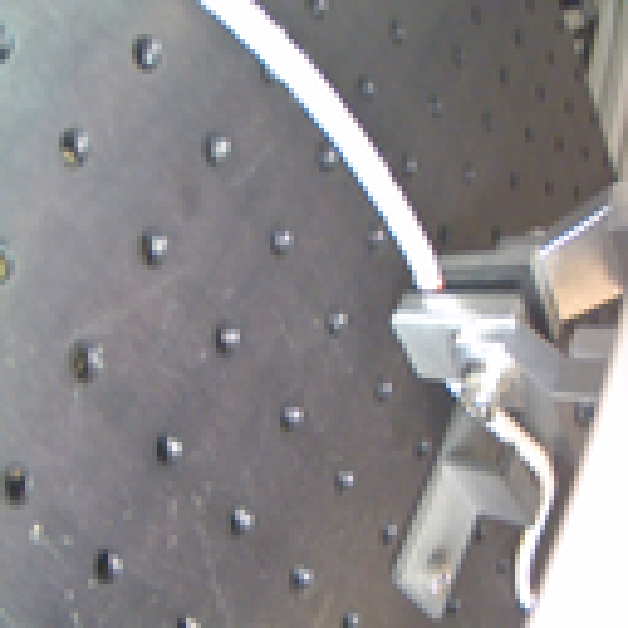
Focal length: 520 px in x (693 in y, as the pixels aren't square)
Question: What's the distance to the spot at pixel (x=100, y=36) from the camera position (centimeters)? Reply in plain English.
Answer: The estimated depth of the spot at pixel (x=100, y=36) from the camera is 10.5 centimeters.

Question: Tell me how far into the scene the spot at pixel (x=174, y=399) sits, measured from the camera. Give it in centimeters. Reply in plain English.
Answer: The camera sees the spot at pixel (x=174, y=399) at a depth of 11.6 centimeters.

Question: Quick one: depth of the spot at pixel (x=394, y=26) (centimeters)? Reply in plain English.
Answer: In camera coordinates, the spot at pixel (x=394, y=26) has a depth of 16.6 centimeters.

Question: Between the spot at pixel (x=174, y=399) and the spot at pixel (x=306, y=556), what's the distance (centimeters)? Reply in plain English.
Answer: The direct distance between the spot at pixel (x=174, y=399) and the spot at pixel (x=306, y=556) works out to 5.2 centimeters.

Question: Looking at this photo, would you say the spot at pixel (x=164, y=355) is nearer to the camera than the spot at pixel (x=380, y=213)?
Answer: yep

